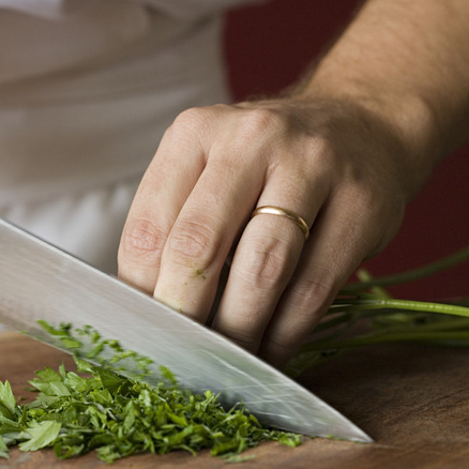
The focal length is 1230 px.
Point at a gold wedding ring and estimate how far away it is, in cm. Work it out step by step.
Pixel: (286, 215)
Edges: (257, 208), (309, 228)
Apparent size = √((309 − 257)² + (228 − 208)²) = 56 px
Physical size ≈ 2.0 cm
Distance = focal length × physical size / apparent size = 1230 × 2.0 / 56 = 43.9 cm
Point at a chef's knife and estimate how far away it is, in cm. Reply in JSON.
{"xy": [73, 297], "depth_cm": 46.4}
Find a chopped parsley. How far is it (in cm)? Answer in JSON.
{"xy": [102, 413], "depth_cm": 43.3}
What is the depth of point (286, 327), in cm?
46.1
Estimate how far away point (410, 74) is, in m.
0.529
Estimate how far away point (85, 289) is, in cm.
45.9
